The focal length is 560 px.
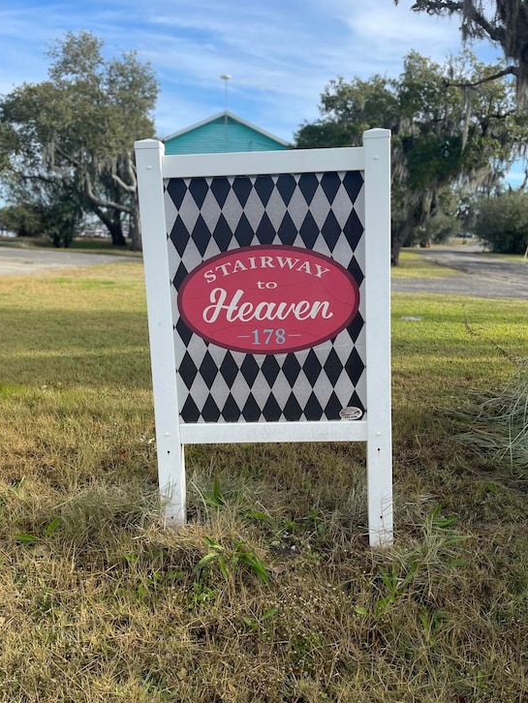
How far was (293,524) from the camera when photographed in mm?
2492

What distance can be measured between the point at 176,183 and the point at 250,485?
1.48 m

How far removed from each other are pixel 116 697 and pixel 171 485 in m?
0.91

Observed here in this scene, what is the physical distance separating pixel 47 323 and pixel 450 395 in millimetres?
5500

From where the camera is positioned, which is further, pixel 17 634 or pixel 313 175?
pixel 313 175

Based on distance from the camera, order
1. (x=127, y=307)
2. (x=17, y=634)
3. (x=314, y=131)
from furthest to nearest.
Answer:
(x=314, y=131) > (x=127, y=307) > (x=17, y=634)

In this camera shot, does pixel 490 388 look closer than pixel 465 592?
No

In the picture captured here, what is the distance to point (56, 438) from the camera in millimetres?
3492

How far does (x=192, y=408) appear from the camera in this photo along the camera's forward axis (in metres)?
2.45

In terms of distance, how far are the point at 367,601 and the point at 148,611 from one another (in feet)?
2.54

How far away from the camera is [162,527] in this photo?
243 cm

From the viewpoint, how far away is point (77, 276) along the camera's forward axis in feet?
50.3

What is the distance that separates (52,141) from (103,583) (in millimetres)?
29411

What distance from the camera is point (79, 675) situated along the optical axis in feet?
5.70

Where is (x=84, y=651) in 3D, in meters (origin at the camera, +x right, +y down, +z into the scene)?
(-0.57, 0.96, 1.82)

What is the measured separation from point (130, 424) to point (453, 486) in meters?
2.03

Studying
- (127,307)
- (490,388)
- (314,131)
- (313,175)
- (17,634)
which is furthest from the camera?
(314,131)

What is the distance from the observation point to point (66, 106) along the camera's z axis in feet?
85.7

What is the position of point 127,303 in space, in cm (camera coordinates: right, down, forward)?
(-234, -83, 968)

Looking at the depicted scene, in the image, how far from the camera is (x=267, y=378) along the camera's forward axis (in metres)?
2.40

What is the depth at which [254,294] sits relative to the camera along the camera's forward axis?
2.33 metres

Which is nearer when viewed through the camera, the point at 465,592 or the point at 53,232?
the point at 465,592

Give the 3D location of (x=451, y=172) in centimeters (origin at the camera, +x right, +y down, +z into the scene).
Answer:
(656, -624, 1952)
